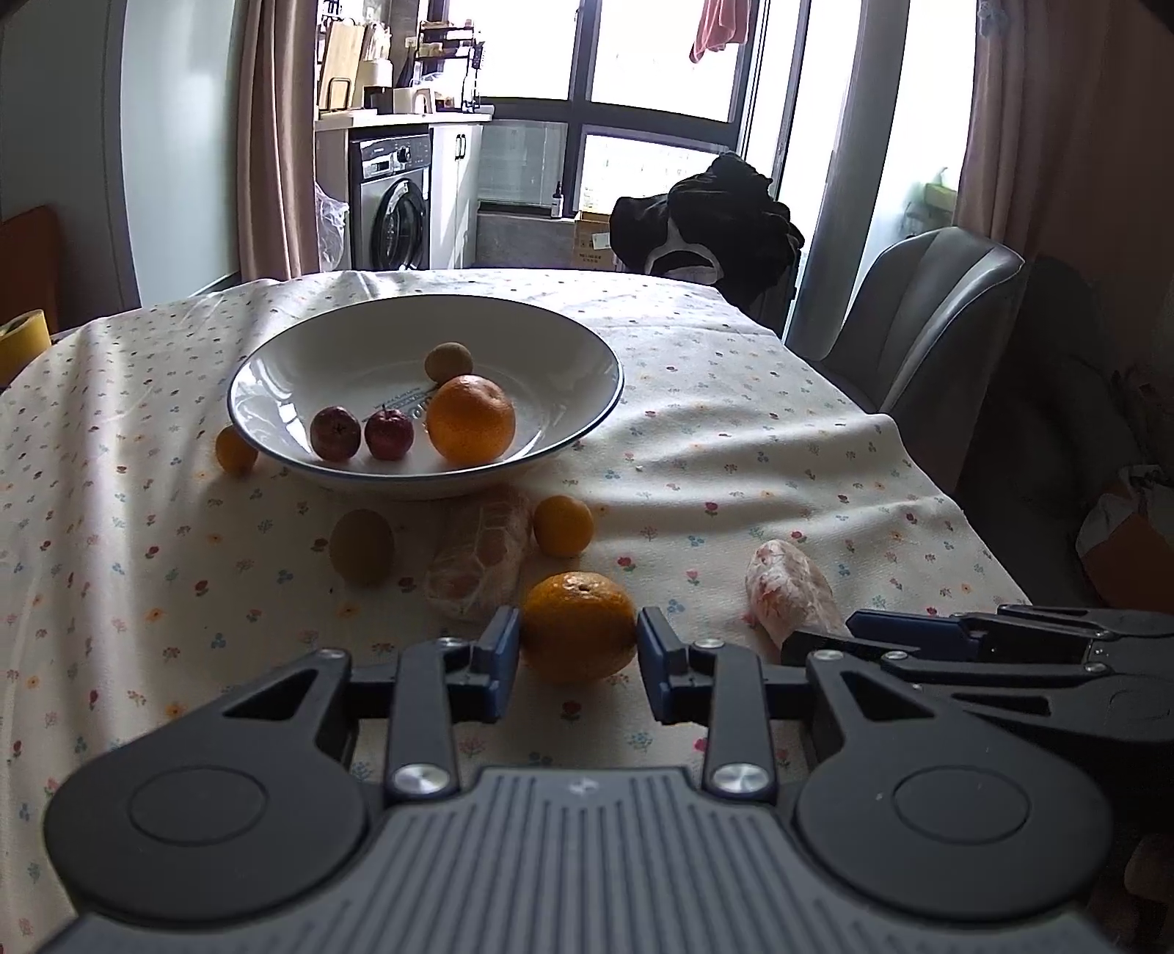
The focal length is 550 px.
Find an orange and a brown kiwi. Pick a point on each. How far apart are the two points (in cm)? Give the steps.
Orange: pixel (578, 628), depth ≈ 14.0 cm
Brown kiwi: pixel (450, 360), depth ≈ 30.8 cm
Gap in the image plane ≈ 13.5 cm
Depth gap = 30.8 − 14.0 = 16.8 cm
Distance = √(gap in the image plane² + depth gap²) = √(13.5² + 16.8²) = 21.6 cm
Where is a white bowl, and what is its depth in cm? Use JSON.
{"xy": [610, 381], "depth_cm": 27.7}
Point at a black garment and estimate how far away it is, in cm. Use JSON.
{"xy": [712, 219], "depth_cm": 109.7}
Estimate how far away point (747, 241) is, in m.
1.100
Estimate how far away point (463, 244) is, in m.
2.506
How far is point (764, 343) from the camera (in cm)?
45.2
